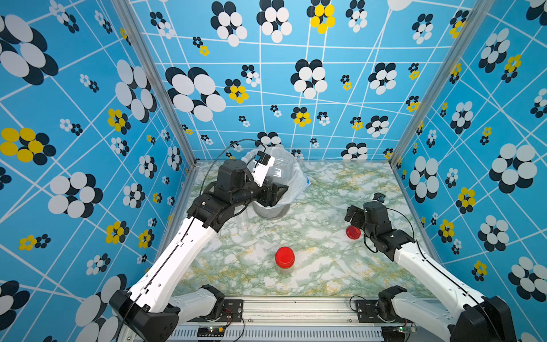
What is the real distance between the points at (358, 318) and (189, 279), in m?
0.64
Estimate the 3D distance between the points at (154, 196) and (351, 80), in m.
1.00
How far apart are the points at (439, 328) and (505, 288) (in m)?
0.36
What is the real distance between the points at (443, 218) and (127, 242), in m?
1.25
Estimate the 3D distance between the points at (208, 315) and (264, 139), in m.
0.82
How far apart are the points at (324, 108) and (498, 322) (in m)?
0.89
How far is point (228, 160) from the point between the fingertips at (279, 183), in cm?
21.2
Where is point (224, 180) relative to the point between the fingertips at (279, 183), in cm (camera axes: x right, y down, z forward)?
-12.8, -1.2, -19.1
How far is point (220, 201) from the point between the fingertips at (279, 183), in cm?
23.1
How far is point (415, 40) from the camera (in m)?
0.79
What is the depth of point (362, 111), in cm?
101.8
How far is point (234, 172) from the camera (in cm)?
48.6
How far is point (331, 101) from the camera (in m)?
0.98
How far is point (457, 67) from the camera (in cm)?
81.9
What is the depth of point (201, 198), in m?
0.48
